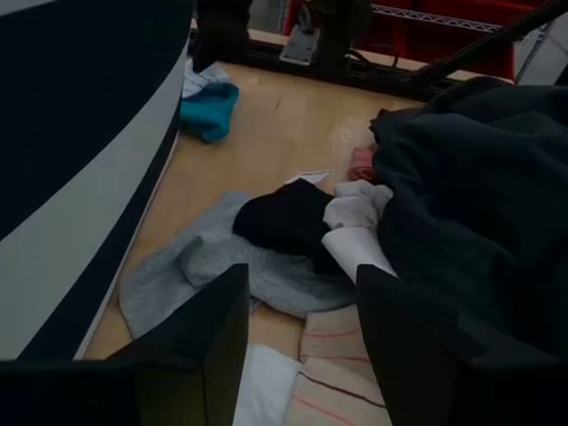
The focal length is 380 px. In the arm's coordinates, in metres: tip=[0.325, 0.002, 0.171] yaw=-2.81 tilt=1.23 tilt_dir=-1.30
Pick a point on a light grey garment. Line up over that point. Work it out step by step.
Light grey garment: at (191, 263)
Going straight down, the gripper lands: below the image
Gap right in the image: about -0.052 m
Gap up in the image: about 0.135 m
Image right, in the arm's axes = (cos(yaw), sin(yaw)) = (cos(-2.81), sin(-2.81)) = (-0.946, -0.326)
Image up, in the arm's axes = (-sin(yaw), cos(yaw)) = (0.326, -0.946)
Move = gap right * image right + gap up * image up = -0.052 * (-0.946, -0.326) + 0.135 * (0.326, -0.946) = (0.093, -0.111) m
New position = tip + move = (0.325, 0.002) + (0.093, -0.111) = (0.418, -0.109) m
Distance to move = sqrt(0.093^2 + (-0.111)^2) = 0.145 m
Lined up before the move (within 0.02 m)? 0.145 >= 0.02, so no
